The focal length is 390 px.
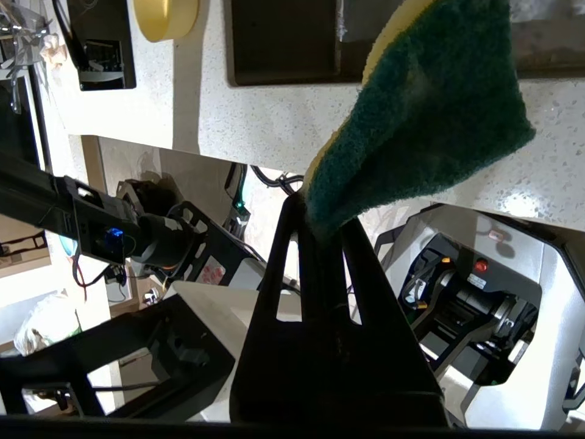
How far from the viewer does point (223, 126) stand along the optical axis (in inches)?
21.57

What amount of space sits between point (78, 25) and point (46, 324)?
1182mm

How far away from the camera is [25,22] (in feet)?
3.310

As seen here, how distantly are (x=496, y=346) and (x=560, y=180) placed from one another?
0.958 m

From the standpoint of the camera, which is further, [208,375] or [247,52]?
[247,52]

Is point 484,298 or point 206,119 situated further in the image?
point 484,298

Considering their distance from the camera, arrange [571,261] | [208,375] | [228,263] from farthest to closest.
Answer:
[571,261] > [228,263] > [208,375]

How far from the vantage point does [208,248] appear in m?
0.674

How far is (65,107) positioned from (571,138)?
1.155 m

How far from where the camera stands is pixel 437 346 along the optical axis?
100.5 centimetres

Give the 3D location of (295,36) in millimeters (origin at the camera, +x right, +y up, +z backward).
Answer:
(3, 280, -599)

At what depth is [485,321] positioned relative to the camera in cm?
99.3

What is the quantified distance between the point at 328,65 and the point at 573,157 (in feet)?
1.505

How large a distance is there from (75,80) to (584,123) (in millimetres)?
1042

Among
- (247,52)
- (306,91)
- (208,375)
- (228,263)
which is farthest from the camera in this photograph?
(228,263)

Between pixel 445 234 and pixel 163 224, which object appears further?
pixel 445 234

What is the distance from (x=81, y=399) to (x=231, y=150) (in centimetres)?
35.8

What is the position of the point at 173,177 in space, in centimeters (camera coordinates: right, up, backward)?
(-76.3, 26.6, -246.7)

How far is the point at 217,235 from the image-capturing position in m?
0.670

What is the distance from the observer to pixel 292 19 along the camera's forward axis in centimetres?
59.0

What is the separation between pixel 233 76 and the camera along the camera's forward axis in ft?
1.725

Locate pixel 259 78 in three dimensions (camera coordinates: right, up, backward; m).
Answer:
(-0.049, 0.203, -0.562)

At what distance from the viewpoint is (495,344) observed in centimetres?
108.4
